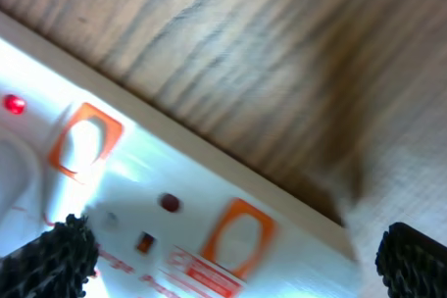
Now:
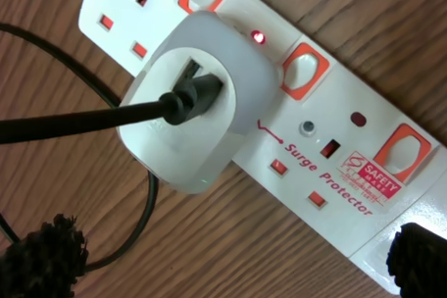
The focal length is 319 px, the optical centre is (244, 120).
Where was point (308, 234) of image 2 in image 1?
out of view
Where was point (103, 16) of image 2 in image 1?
out of view
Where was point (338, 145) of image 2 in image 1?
[152, 239]
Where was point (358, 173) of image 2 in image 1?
[184, 272]
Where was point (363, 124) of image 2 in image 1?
[176, 208]
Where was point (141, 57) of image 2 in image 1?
out of view
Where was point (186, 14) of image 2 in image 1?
out of view
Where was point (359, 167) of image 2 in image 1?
[184, 264]
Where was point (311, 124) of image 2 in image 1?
[110, 214]
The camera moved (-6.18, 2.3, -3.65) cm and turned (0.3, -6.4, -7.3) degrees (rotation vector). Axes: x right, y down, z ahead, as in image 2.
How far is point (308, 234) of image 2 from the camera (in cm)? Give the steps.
In image 1: out of view, so can't triangulate
Estimated depth: about 17.7 cm
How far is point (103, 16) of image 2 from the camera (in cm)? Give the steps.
In image 1: out of view, so can't triangulate
Estimated depth: about 15.4 cm
